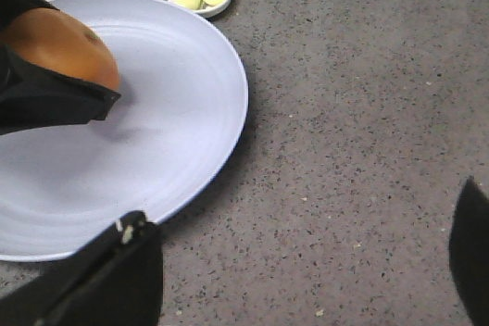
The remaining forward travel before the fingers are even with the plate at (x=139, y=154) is 190 millimeters.
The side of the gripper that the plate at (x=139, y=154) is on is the left.
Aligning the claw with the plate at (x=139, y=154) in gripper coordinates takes 112 millimeters to the left and 66 millimeters down.
